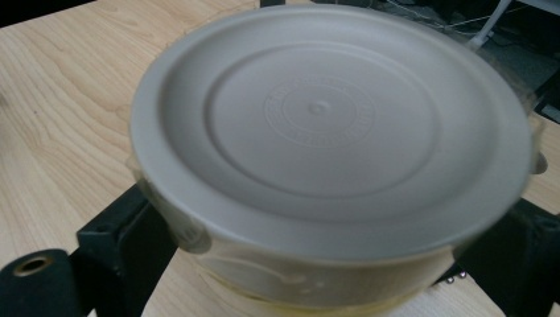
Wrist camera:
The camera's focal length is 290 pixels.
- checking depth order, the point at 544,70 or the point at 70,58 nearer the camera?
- the point at 70,58
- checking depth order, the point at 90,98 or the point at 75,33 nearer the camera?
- the point at 90,98
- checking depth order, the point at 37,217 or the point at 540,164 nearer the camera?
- the point at 37,217
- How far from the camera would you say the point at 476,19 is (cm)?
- The depth is 166.2 centimeters.
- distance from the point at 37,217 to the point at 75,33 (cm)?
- The distance is about 25.5 centimeters.
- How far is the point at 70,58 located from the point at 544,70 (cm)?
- I'd say 200.0 centimeters.
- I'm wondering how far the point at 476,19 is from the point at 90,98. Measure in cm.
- It's about 205.8 centimeters.
